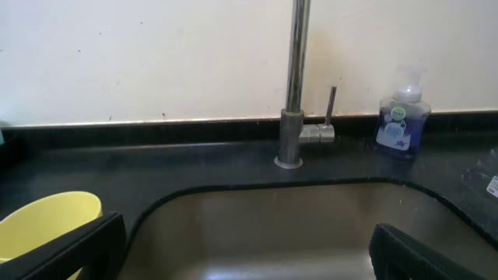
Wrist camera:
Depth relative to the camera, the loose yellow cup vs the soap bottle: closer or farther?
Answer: closer
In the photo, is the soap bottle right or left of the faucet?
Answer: right
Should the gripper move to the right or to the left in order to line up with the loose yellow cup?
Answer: left
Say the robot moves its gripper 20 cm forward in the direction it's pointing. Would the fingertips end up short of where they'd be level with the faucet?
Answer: yes
